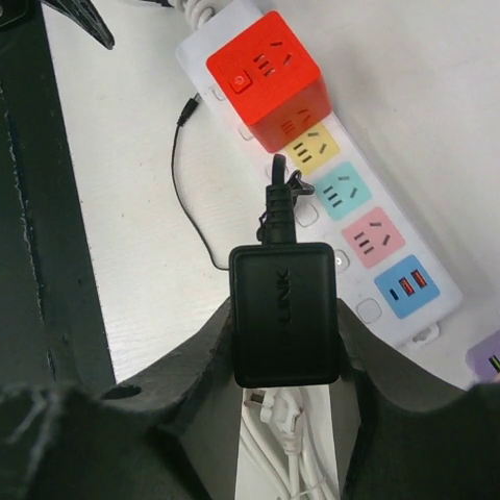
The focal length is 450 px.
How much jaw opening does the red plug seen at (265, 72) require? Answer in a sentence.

The red plug seen at (265, 72) has a width of 58mm.

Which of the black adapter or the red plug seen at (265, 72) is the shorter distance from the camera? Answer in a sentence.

Between the black adapter and the red plug seen at (265, 72), the one closer to the camera is the black adapter.

